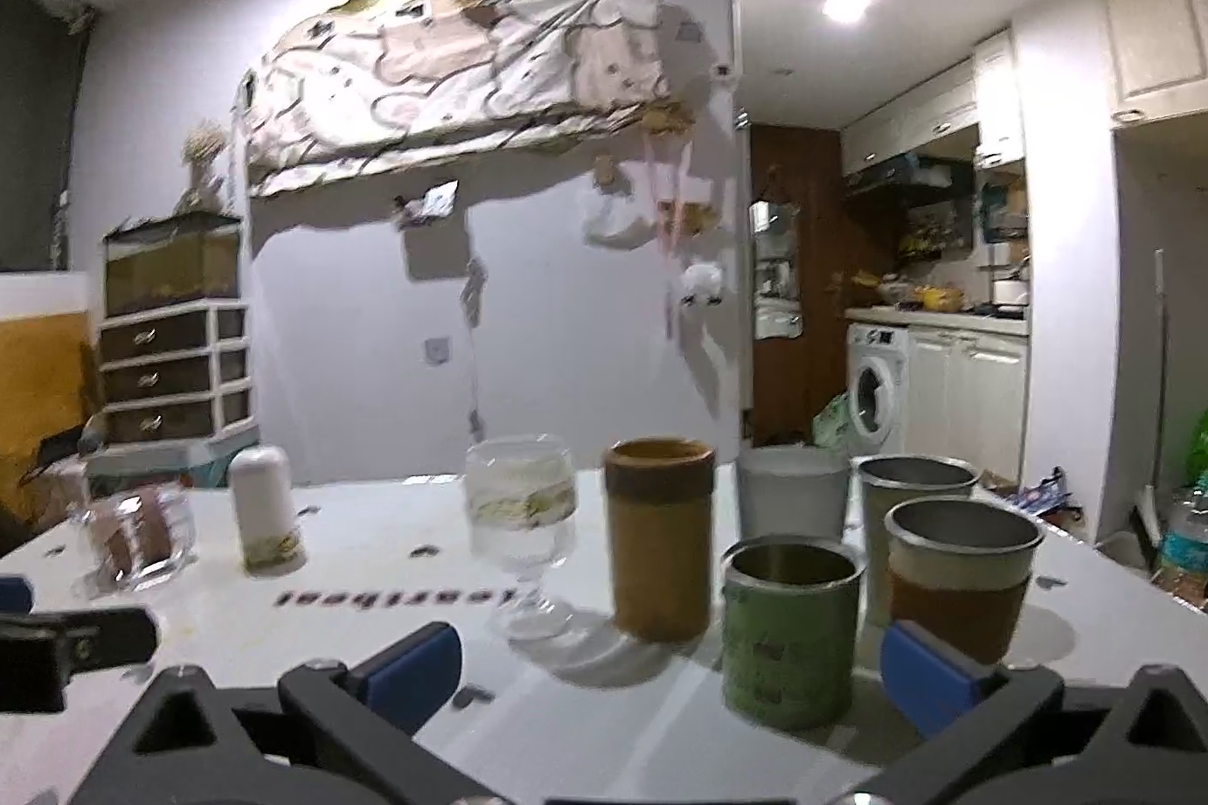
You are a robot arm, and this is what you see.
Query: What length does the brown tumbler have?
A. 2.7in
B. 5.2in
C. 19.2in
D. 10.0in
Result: B
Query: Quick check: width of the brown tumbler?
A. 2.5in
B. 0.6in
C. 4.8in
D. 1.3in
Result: A
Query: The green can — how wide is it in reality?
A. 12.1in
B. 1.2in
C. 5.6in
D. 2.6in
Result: D
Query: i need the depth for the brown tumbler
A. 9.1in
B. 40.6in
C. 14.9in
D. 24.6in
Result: C
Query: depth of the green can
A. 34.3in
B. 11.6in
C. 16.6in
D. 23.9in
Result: B
